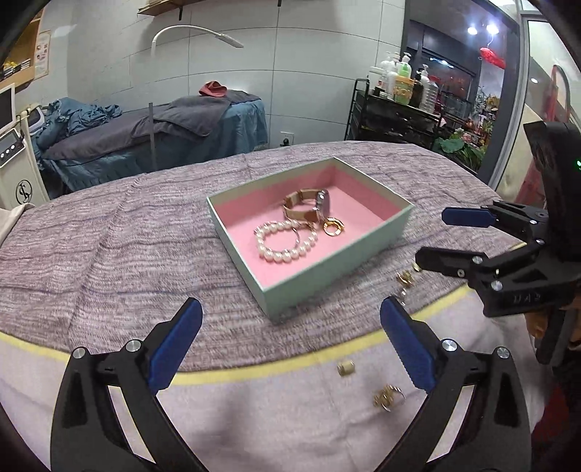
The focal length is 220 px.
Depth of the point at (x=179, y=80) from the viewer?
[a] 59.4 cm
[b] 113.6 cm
b

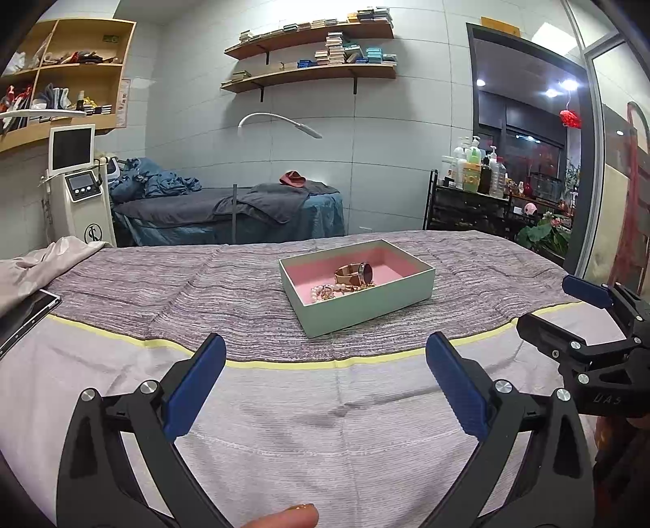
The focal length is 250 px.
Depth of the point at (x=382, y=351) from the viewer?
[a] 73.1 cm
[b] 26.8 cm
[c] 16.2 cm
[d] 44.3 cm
b

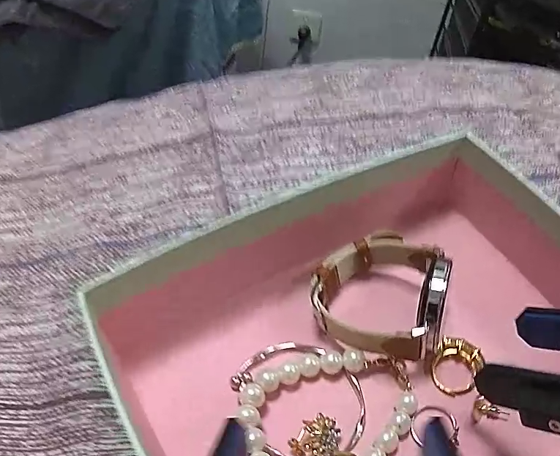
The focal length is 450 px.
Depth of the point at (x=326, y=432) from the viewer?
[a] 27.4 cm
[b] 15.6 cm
b

